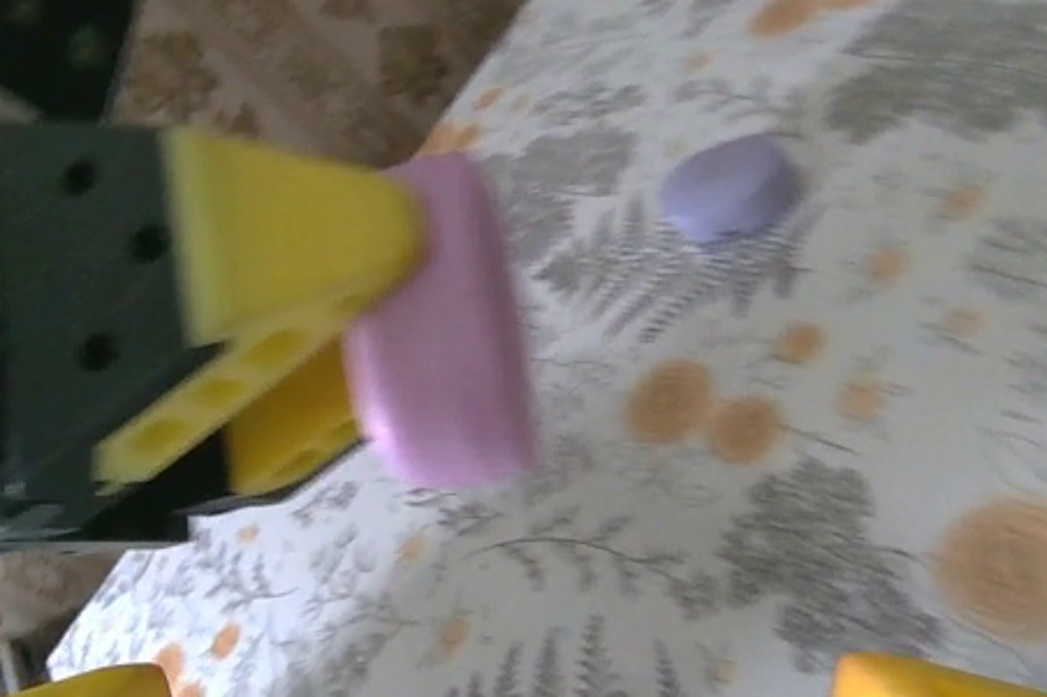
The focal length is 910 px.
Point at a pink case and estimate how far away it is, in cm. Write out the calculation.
Position in the image: (434, 355)
Edge pixels: (346, 336), (518, 310)
Apparent span = sqrt((518 - 346)^2 + (336 - 310)^2) = 174 px
True span ≈ 2.8 cm
Depth = focal length * true span / apparent span = 910 * 2.8 / 174 = 14.6 cm
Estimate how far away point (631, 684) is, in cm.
30.9
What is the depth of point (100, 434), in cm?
13.0
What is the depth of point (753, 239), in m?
0.392
